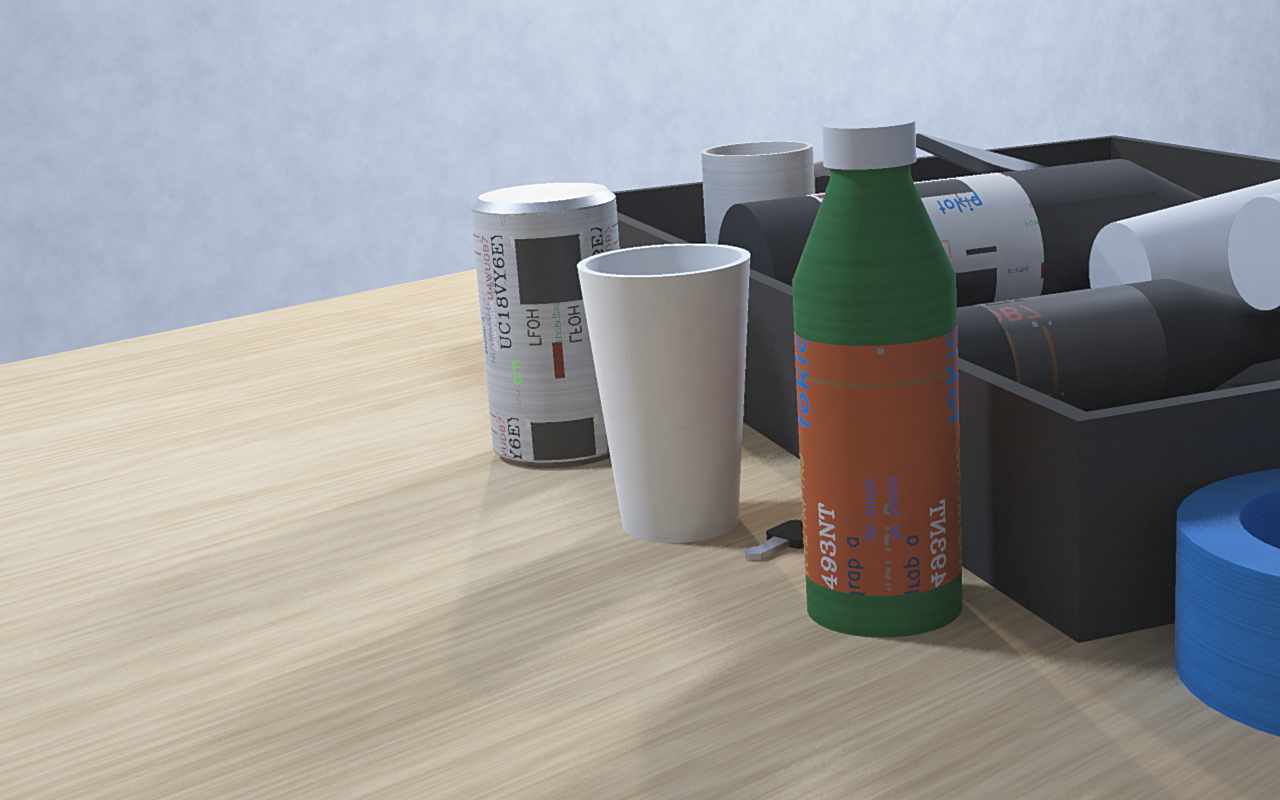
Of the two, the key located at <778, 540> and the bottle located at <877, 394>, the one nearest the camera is the bottle.
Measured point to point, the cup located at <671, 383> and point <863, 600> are 12.6 cm apart.
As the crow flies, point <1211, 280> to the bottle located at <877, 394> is 38.8 cm.
